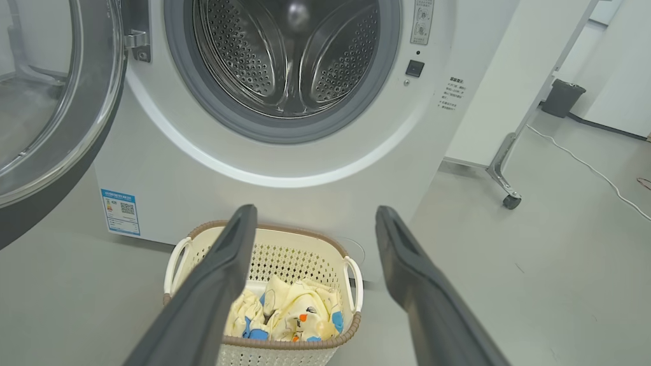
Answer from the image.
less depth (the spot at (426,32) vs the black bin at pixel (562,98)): spot at (426,32)
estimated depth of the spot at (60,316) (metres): 0.502
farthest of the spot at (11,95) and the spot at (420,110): spot at (420,110)
